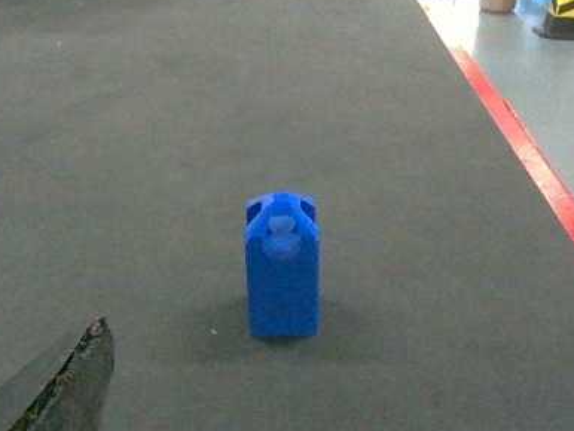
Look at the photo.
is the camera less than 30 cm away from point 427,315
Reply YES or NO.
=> NO
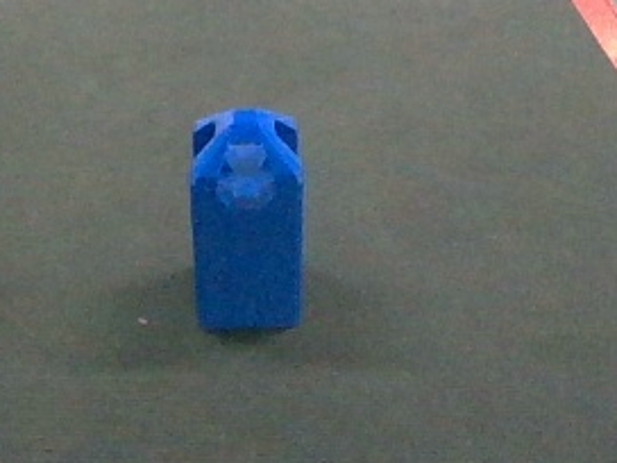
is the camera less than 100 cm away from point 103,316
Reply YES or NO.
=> YES
